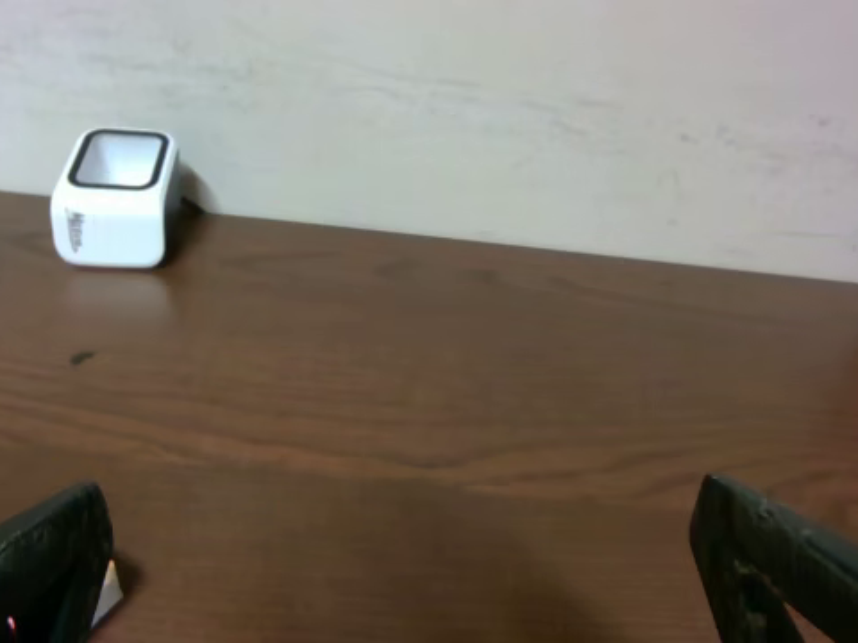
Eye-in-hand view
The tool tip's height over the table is 16.2 centimeters.
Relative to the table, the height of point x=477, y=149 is 9.6 centimeters.
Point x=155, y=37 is 16.3 centimeters above the table.
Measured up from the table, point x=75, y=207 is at 5.3 centimeters.
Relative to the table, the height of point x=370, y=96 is 13.4 centimeters.
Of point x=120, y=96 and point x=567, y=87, point x=567, y=87 is higher.
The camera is 24.1 centimeters above the table.
